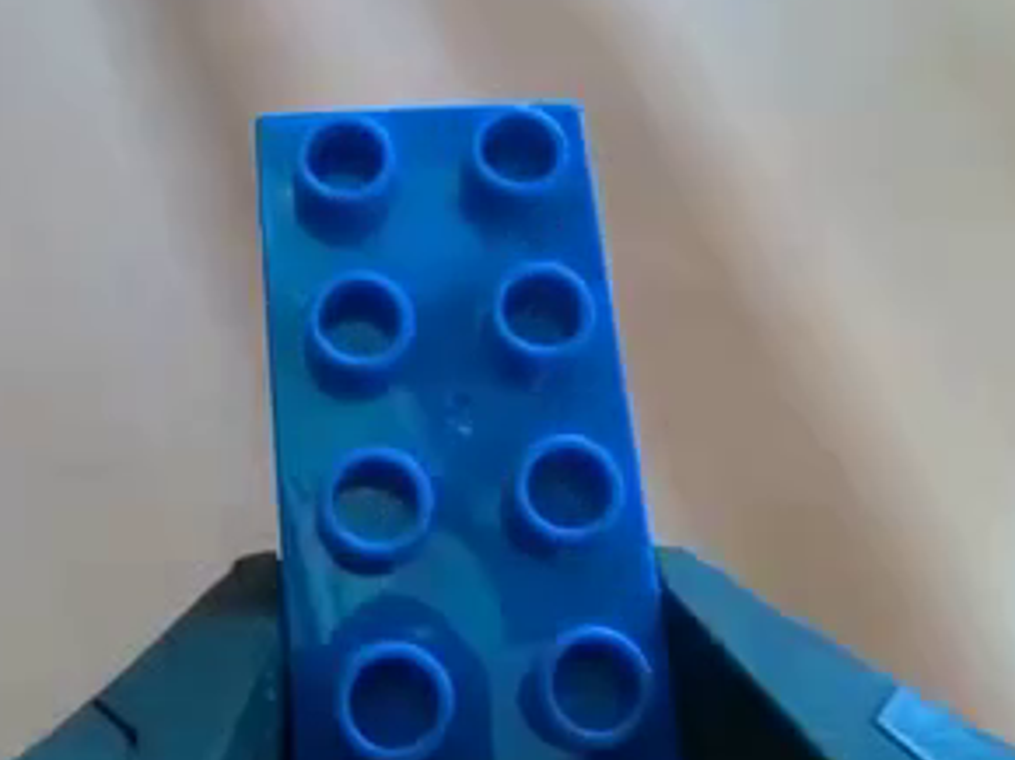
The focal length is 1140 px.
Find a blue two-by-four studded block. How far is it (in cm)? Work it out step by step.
Position in the image: (477, 653)
Opposite edges: (277, 465), (633, 437)
Size in pixels = sqrt((633 - 277)^2 + (465 - 437)^2) = 357 px
Physical size ≈ 2.9 cm
Depth = focal length * physical size / size in pixels = 1140 * 2.9 / 357 = 9.3 cm
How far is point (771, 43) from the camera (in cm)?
21.6
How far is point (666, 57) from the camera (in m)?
0.209
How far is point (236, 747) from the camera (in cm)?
7.2
